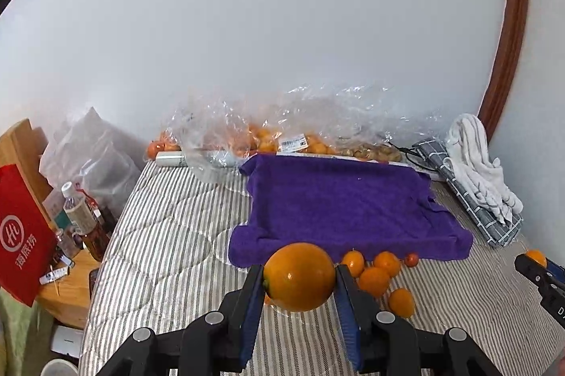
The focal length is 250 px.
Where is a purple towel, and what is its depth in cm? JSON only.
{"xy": [341, 206], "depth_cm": 41.8}
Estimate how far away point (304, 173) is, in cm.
46.4
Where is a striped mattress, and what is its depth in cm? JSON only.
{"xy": [166, 269], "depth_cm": 29.0}
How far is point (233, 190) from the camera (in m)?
0.425
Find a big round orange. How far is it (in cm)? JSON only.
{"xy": [299, 274], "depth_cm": 10.2}
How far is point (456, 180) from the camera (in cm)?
46.2
